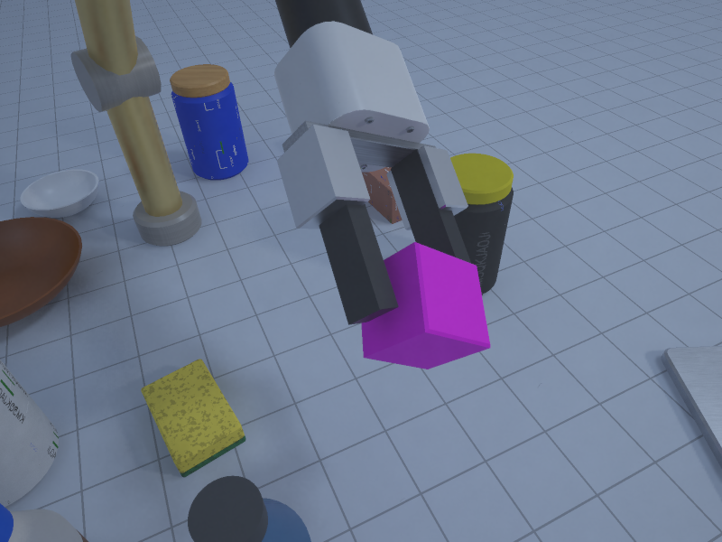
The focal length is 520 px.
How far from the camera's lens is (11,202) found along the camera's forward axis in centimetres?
69.8

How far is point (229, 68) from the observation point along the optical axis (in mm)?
1022

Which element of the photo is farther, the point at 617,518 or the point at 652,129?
the point at 652,129

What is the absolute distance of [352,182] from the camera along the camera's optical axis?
0.851 feet

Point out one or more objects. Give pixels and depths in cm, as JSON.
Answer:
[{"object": "block", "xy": [429, 311], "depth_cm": 24.8}, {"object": "jar", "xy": [209, 121], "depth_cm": 65.8}, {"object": "sponge", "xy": [193, 416], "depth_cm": 41.8}, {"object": "bowl", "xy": [61, 193], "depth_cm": 69.9}]

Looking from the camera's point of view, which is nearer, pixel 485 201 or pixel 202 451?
pixel 202 451

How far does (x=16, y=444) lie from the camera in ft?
1.23

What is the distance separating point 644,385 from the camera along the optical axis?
0.45 metres

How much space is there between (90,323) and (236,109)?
0.33 m

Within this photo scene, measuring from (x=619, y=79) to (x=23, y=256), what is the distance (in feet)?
3.18

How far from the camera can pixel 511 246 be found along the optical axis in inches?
23.53

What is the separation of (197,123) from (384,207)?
0.26m

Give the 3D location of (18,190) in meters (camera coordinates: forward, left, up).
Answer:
(0.720, 0.476, 0.112)

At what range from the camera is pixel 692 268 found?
0.56m

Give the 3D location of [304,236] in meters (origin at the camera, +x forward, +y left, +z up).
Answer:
(0.624, 0.068, 0.042)

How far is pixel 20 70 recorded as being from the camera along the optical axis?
1.05 metres

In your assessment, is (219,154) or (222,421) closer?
(222,421)

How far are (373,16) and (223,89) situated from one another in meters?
0.72
